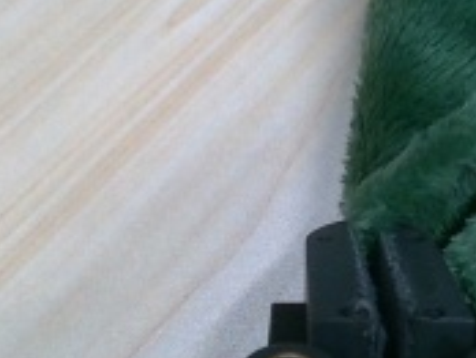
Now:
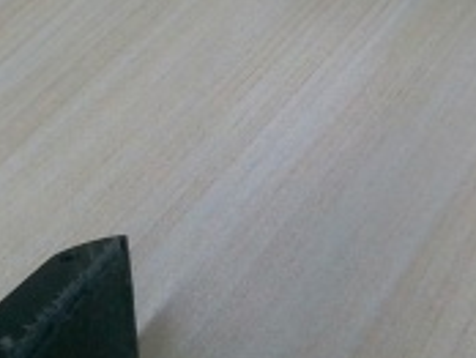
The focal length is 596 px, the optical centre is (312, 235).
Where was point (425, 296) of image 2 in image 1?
out of view
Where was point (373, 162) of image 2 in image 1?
out of view
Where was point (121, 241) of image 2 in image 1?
on the gripper
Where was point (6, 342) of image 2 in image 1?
on the gripper
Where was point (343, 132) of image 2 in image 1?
out of view
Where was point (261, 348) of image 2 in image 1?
out of view
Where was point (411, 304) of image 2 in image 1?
out of view
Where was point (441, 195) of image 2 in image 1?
out of view
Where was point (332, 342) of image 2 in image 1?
out of view
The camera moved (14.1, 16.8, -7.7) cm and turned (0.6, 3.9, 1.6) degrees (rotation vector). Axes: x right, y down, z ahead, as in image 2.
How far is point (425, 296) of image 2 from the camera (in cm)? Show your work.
Same point in image 1: out of view, so can't triangulate
Depth ≈ 11.0 cm
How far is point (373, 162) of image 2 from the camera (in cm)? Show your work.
Same point in image 1: out of view, so can't triangulate
Depth ≈ 12.4 cm
